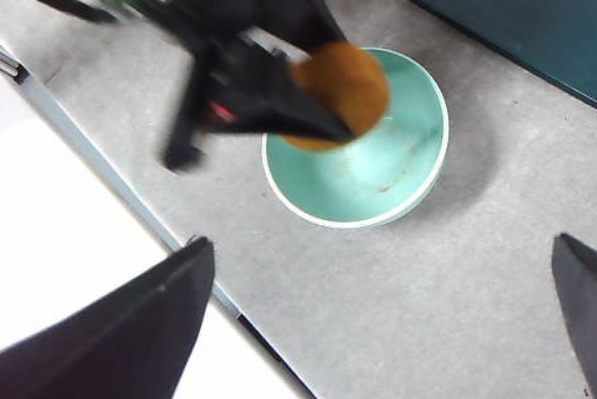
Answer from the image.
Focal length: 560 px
Decreasing the gripper's distance from the bowl at x=369, y=181 requires a lateral move to the left.
Vertical direction in the photo, the bowl at x=369, y=181 to the brown oval fruit: up.
In the image, the sideways direction toward the brown oval fruit for the gripper is left.
